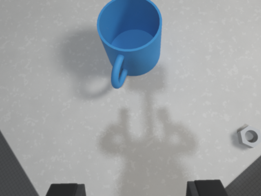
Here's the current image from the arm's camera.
Project the fingertip-to-mug at x=130, y=34 vector onto the approach axis: how long is it?
0.320 m.
Is the nut at x=254, y=133 positioned to the left or right of the gripper in this frame?
Right.
teleop check: sideways distance from claw to the mug at x=130, y=34?
Left 0.004 m.
Tell me how much farther the gripper must advance to line up with the nut at x=254, y=133.
0.199 m.
vertical gripper-frame offset to the mug at x=130, y=34?
Up 0.012 m.
